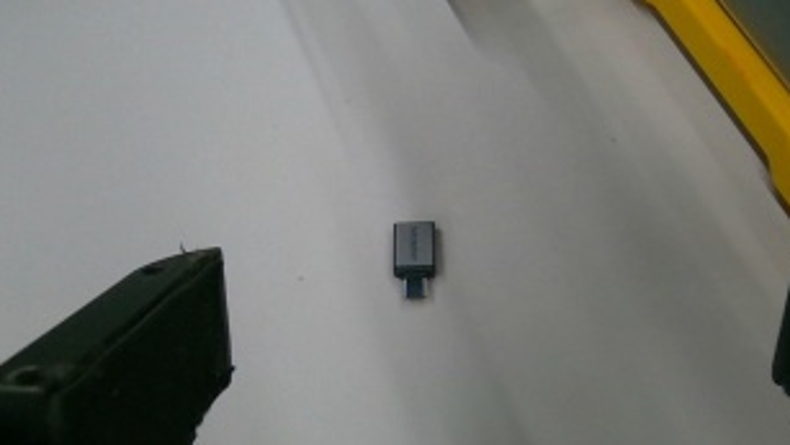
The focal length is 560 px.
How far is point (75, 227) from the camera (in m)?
0.205
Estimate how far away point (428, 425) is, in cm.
17.7
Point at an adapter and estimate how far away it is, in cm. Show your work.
Position in the image: (415, 253)
Opposite edges: (415, 222), (415, 299)
Size in pixels = 299 - 222 = 77 px
Physical size ~ 2.6 cm
Distance = focal length * physical size / size in pixels = 560 * 2.6 / 77 = 18.9 cm
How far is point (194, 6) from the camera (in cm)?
24.2
